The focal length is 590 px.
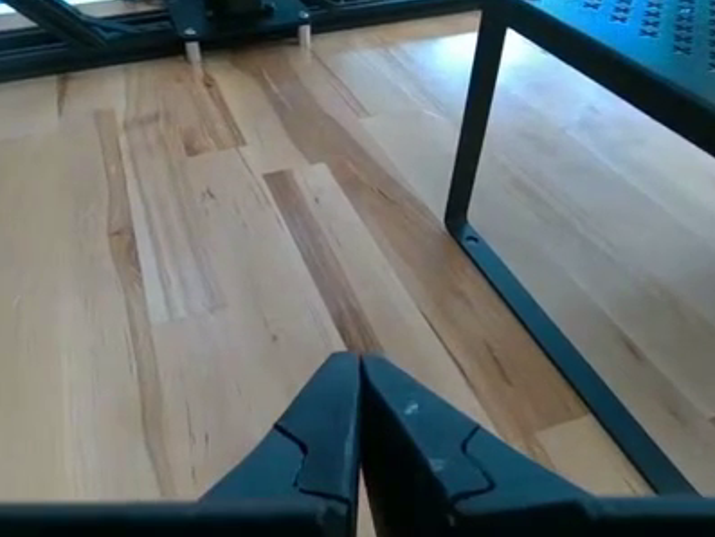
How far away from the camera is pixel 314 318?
29.3cm

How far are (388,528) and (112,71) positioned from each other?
1.691 feet

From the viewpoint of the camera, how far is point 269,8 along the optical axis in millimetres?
545

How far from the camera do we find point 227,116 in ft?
1.452

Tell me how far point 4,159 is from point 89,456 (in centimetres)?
26.4

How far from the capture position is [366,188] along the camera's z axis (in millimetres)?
377

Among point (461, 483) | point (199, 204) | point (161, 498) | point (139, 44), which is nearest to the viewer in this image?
point (461, 483)

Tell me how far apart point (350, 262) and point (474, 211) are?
0.089 meters

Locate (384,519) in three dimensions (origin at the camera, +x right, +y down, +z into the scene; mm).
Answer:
(4, 36, 82)

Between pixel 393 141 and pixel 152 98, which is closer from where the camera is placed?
pixel 393 141

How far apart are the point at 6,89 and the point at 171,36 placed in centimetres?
14.9

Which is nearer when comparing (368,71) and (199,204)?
(199,204)

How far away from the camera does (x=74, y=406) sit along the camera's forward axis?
24.8 cm

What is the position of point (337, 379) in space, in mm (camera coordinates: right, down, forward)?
(-3, 17, 90)

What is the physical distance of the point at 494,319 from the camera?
296mm

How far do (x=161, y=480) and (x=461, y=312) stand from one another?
16.2 centimetres

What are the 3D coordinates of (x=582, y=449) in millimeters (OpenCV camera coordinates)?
(91, 74, 244)

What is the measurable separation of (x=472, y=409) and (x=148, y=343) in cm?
15.5

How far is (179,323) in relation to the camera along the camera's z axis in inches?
11.27

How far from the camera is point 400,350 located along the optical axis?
27.9 cm

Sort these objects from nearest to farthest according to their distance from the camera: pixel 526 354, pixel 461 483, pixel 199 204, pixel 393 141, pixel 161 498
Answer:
pixel 461 483 < pixel 161 498 < pixel 526 354 < pixel 199 204 < pixel 393 141

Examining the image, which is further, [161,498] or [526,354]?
[526,354]

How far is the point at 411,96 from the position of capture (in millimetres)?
471
